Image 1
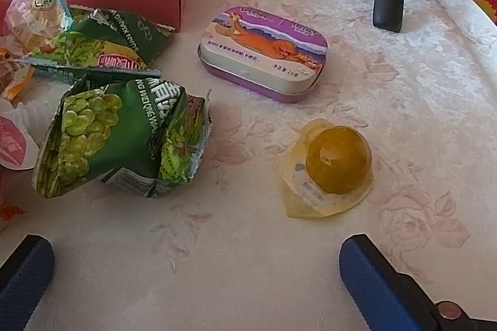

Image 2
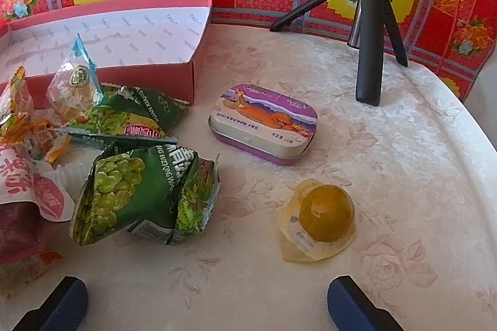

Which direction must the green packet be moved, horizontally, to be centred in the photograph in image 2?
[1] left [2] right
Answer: 2
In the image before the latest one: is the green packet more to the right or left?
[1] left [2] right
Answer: 1
